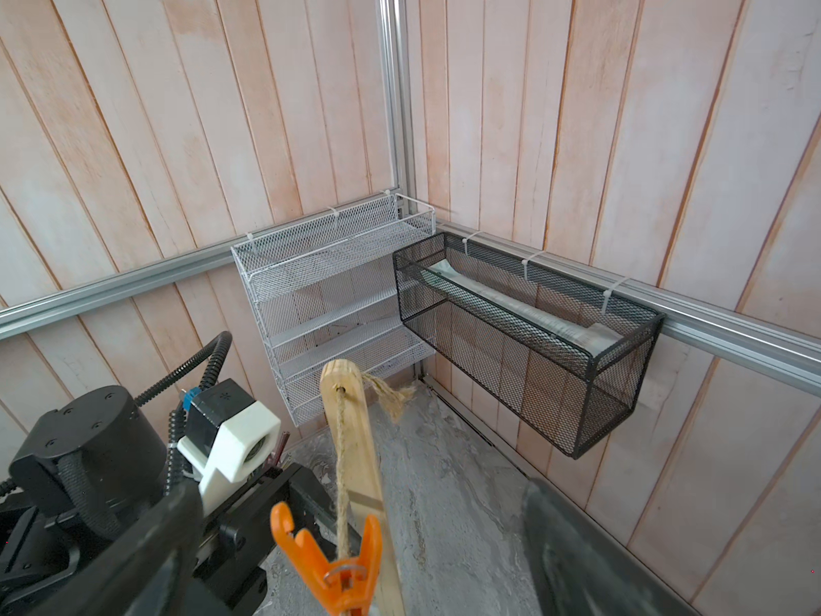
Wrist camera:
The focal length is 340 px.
<question>How far is the orange clothespin displaced vertically from the end effector's aim, in the end effector frame?</question>
<answer>Down by 7.0 cm.</answer>
<question>How big is the sideways gap from the hand to the orange clothespin, and which way?</question>
<answer>Left by 1.0 cm.</answer>
<question>Say the depth of the orange clothespin.</question>
<answer>Roughly 14.0 cm.</answer>
